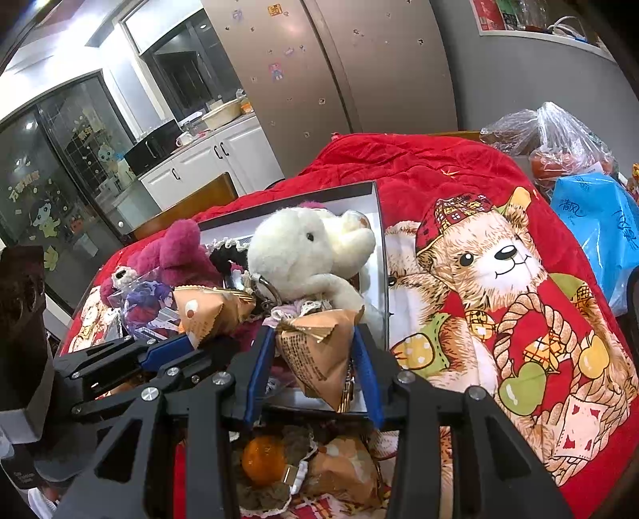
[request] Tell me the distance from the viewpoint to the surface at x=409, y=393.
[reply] I'd estimate 6.8 cm.
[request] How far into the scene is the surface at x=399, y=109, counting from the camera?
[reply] Approximately 84.7 cm.
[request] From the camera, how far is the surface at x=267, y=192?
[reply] I'd estimate 38.1 cm.
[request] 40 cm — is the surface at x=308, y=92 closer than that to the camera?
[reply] No.
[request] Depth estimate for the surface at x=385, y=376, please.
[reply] Estimated at 7.9 cm.
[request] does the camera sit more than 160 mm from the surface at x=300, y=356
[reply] No.
